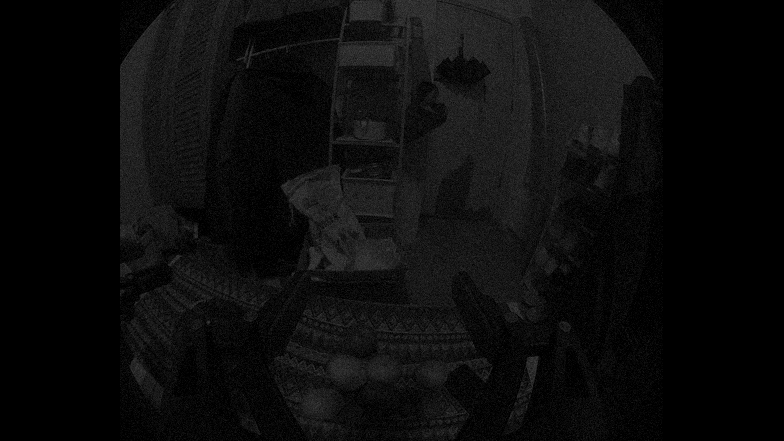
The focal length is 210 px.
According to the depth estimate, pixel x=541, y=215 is 1112 millimeters from the camera.
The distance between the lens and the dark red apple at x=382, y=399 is 241 millimeters.
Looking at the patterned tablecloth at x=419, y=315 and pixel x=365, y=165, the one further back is pixel x=365, y=165.
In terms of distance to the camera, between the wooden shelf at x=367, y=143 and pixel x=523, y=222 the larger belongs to pixel x=523, y=222.
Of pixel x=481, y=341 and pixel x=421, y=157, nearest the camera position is pixel x=481, y=341.
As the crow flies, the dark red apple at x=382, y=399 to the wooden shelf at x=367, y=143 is 812 millimeters.
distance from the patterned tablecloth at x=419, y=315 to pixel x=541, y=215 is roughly 1208 millimeters
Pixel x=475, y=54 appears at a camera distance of 1150 millimeters.
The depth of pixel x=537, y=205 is 1135 millimeters.
